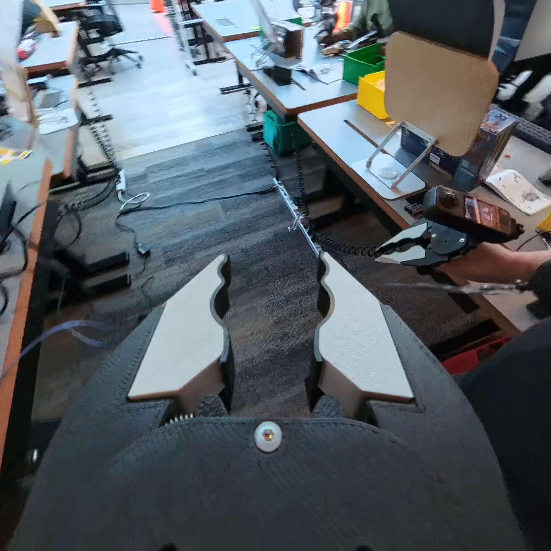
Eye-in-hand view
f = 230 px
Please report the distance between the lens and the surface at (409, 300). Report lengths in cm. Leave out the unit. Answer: 132
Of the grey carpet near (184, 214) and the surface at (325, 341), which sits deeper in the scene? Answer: grey carpet near (184, 214)
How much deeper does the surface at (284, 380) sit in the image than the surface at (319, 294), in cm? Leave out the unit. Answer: 103
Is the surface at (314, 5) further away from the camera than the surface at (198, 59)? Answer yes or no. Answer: No
